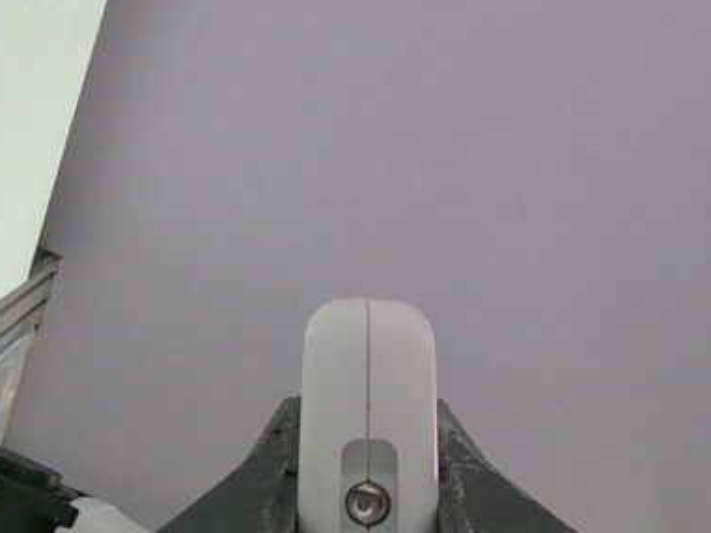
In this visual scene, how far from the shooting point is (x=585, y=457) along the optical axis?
2.702ft

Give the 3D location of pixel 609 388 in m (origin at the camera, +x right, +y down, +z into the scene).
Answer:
(0.258, 0.124, 0.800)

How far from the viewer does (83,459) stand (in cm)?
86.1

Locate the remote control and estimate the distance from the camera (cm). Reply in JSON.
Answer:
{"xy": [370, 422], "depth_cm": 9.7}

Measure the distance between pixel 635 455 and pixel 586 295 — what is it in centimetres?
18.8

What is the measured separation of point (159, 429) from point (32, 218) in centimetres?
27.2

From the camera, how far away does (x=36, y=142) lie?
630 mm

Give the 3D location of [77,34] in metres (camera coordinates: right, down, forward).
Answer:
(-0.210, -0.175, 0.625)

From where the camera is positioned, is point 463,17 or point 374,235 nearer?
point 463,17

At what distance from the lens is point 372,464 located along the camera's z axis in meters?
0.10

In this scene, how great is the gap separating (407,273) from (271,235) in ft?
0.45

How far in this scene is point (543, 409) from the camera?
81.1cm

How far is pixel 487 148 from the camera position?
0.74m

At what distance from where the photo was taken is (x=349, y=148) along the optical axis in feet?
2.46

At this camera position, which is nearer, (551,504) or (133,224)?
(133,224)

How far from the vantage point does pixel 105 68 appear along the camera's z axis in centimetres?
74.2

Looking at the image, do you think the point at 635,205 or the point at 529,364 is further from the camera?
the point at 529,364

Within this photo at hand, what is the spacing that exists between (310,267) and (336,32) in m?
0.22
